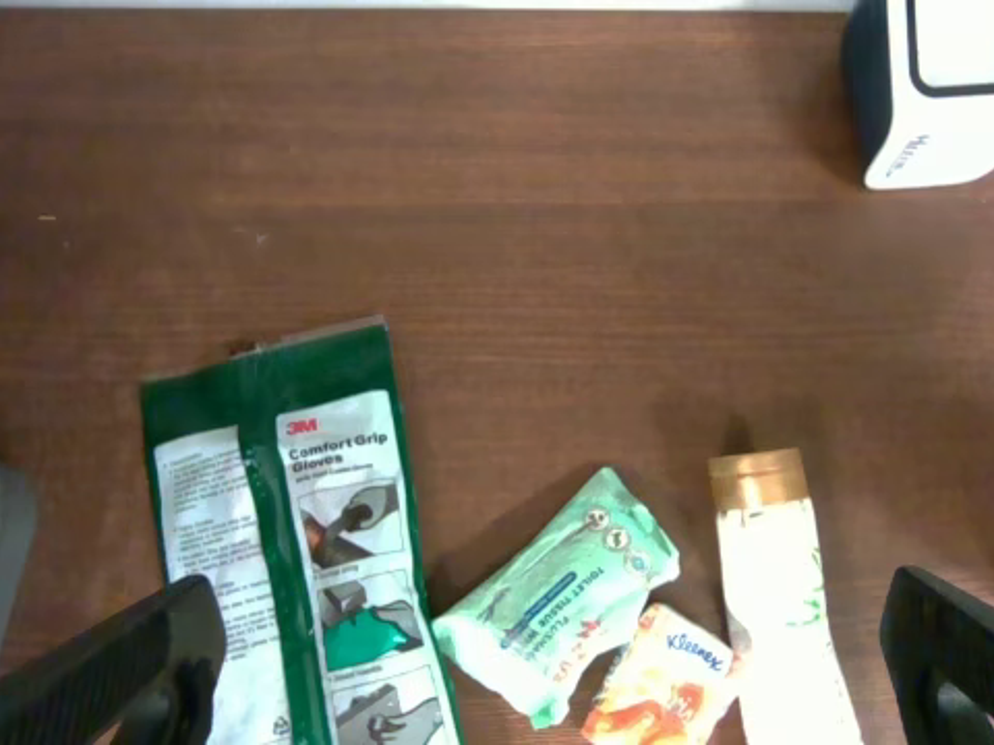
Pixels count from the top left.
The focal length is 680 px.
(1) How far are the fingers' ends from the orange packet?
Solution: 263 millimetres.
